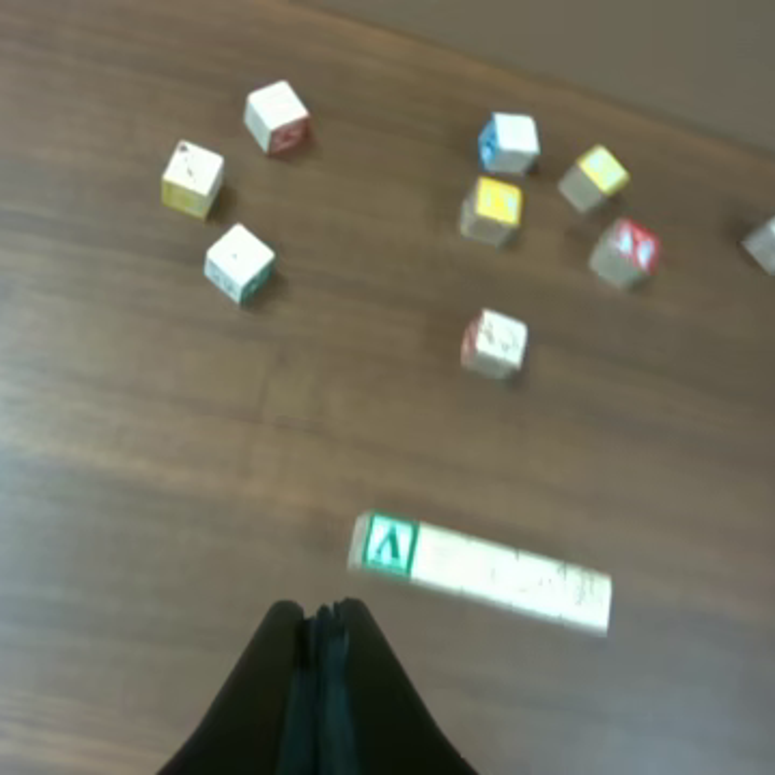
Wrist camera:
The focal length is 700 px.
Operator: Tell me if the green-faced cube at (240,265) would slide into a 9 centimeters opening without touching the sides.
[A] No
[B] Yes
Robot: B
